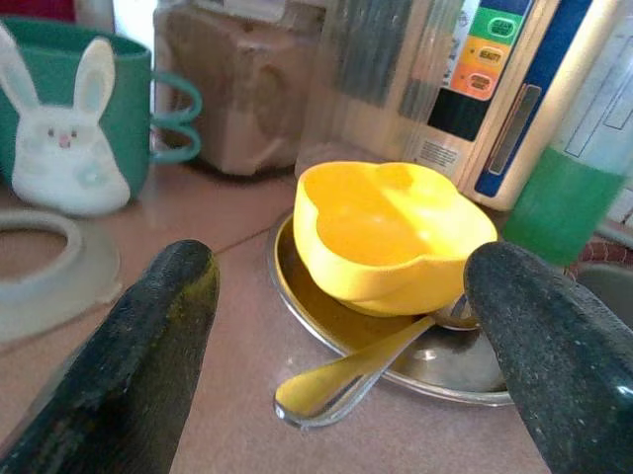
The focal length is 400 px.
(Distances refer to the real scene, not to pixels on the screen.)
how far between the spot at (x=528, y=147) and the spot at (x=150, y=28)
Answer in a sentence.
It's about 31.0 centimeters.
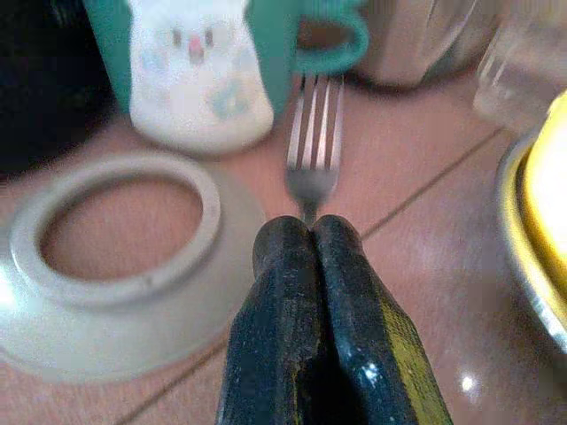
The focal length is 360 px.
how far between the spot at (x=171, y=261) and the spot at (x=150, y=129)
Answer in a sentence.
It's about 5.8 centimeters.
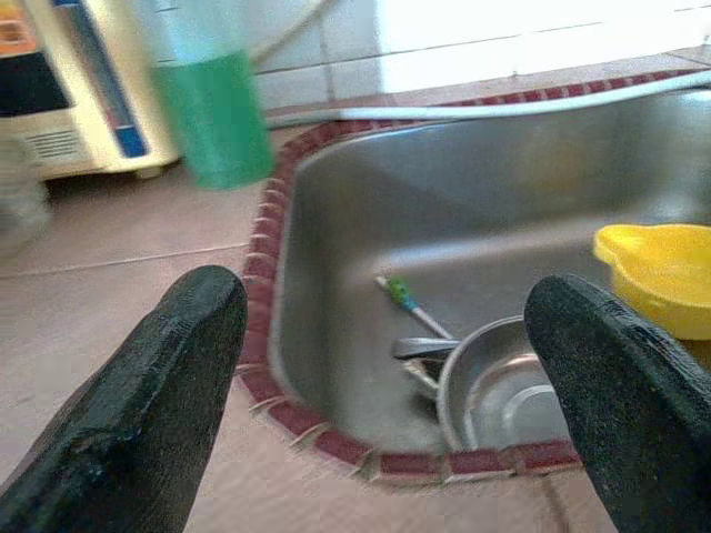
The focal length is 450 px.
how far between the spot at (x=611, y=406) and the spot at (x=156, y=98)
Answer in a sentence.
It's about 29.5 centimeters.
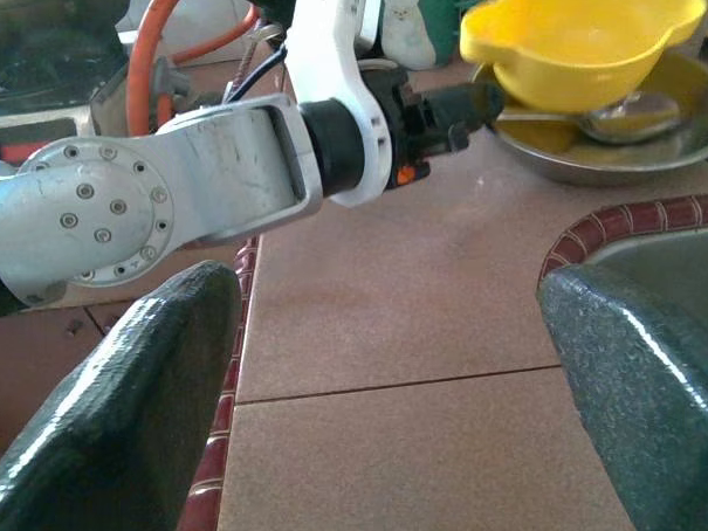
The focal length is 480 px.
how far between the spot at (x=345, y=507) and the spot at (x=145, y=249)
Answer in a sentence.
It's about 12.0 centimeters.
